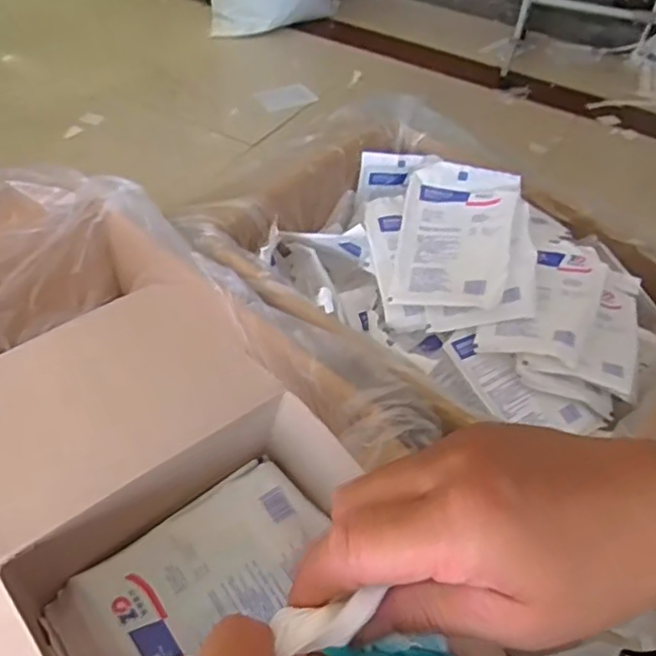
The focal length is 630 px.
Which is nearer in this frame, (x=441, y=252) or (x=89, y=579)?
(x=89, y=579)

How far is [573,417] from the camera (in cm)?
69.3

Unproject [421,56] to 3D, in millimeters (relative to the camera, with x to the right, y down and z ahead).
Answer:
(388, -1116, 2695)

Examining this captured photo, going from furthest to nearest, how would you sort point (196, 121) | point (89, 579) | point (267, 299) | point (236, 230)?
point (196, 121) → point (236, 230) → point (267, 299) → point (89, 579)

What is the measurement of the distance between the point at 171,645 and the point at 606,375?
507 mm

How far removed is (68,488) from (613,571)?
28.3 cm

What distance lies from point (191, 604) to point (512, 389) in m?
0.425

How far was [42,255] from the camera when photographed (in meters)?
0.825

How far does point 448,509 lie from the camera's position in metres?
0.184

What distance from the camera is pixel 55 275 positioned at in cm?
86.9

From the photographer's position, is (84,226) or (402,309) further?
(84,226)

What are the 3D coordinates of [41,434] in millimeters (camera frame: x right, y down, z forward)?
(-160, 60, 349)

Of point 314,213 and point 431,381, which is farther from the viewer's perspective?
point 314,213

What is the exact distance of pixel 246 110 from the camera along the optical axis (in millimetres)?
2164

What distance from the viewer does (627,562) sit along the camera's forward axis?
0.183 metres

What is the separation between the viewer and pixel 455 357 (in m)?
0.699

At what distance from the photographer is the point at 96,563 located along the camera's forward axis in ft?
1.398

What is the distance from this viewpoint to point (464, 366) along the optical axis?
710 millimetres

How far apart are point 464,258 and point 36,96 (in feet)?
7.849

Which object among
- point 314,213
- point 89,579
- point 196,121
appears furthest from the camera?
point 196,121

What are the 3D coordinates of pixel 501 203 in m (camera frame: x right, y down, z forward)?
(0.203, -0.144, 0.743)

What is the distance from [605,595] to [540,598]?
2.0 centimetres

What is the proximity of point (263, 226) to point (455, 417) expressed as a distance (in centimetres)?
41.4
